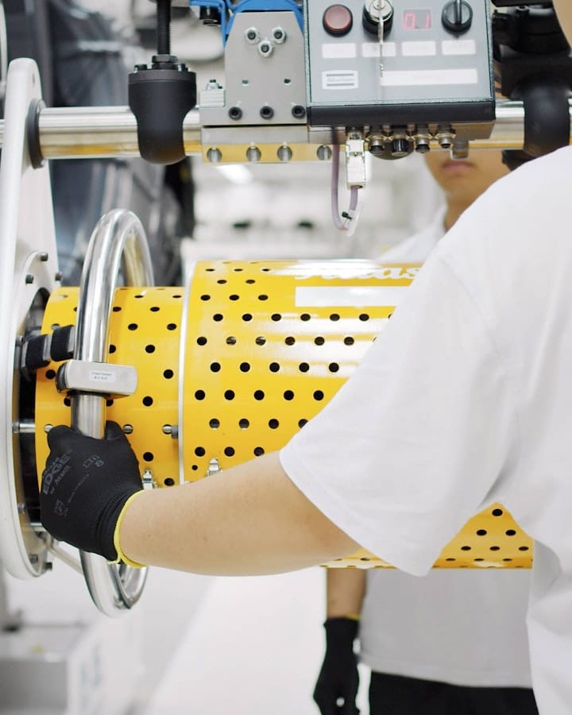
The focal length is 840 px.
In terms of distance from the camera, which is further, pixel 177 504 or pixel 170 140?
pixel 170 140

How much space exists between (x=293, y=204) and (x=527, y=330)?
25.6 feet

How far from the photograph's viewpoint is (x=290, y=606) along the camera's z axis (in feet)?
12.3

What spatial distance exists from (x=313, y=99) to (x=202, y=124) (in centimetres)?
16

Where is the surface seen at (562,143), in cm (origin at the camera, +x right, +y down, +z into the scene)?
(35, -27, 105)

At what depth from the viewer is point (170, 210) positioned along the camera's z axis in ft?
10.3

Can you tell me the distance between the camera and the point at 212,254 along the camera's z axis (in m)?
8.42

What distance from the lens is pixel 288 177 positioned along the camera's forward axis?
7996 millimetres

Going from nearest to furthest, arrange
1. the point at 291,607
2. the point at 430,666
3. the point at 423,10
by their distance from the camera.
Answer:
the point at 423,10
the point at 430,666
the point at 291,607

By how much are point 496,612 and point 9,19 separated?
180 cm

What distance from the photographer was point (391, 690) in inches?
61.9

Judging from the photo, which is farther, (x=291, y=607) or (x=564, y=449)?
(x=291, y=607)

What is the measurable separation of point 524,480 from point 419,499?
0.09 meters

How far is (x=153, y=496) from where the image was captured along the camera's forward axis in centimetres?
81

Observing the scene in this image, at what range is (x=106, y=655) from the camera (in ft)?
8.00

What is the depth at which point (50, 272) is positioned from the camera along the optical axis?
116 centimetres

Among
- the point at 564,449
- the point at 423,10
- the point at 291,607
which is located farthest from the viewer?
the point at 291,607

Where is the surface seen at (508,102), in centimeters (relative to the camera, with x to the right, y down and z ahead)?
(28, -32, 105)

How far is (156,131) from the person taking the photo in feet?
3.44

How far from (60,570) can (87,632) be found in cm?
22

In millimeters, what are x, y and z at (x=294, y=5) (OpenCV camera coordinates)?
(10, -413, 988)

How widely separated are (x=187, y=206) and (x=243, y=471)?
8.76ft

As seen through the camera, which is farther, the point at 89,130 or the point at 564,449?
the point at 89,130
